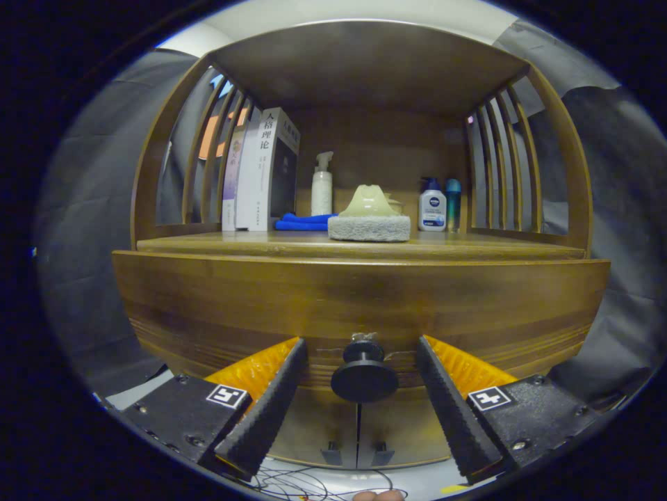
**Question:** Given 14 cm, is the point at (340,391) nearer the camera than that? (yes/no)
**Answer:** Yes

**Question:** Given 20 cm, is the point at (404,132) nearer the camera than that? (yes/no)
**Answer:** No

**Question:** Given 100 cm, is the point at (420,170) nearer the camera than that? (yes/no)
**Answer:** Yes

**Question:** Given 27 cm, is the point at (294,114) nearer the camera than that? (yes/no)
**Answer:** No

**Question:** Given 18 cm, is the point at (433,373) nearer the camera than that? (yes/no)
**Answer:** Yes

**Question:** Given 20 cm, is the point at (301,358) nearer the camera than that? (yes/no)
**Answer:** Yes

